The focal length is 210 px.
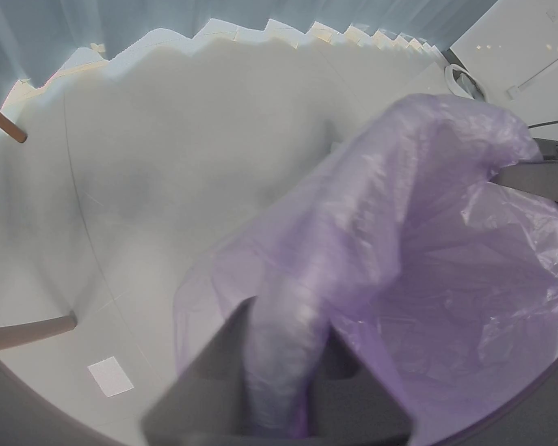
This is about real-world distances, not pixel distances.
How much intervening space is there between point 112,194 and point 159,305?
0.745 feet

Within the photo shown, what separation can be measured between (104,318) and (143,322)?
75 mm

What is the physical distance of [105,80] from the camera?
13.74 inches

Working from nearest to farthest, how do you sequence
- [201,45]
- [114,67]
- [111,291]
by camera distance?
[111,291] < [114,67] < [201,45]

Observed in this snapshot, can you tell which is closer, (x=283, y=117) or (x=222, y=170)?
(x=222, y=170)

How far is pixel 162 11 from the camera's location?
1.060 ft

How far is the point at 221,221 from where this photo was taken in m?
0.401

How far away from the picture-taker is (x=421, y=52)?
962mm

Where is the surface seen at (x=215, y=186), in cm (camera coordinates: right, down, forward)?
(-12.7, -7.2, 40.8)

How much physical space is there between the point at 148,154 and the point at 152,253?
0.651 feet

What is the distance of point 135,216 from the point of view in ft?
1.139

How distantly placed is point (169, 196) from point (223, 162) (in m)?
0.131

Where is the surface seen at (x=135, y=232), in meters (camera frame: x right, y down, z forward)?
(-0.262, 0.025, 0.344)

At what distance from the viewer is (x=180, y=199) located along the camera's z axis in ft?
1.251

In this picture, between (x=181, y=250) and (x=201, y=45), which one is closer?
(x=181, y=250)

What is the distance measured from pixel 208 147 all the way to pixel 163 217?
0.174m

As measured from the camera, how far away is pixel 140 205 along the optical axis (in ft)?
1.158

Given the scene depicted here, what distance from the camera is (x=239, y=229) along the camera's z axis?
1.338 feet

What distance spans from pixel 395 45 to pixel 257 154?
114.2cm

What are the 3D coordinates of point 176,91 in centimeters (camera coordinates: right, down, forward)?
(-24.6, -30.8, 40.9)

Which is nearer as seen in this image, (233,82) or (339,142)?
(233,82)

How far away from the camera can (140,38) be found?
1.170 ft

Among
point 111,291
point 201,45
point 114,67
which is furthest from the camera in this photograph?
point 201,45
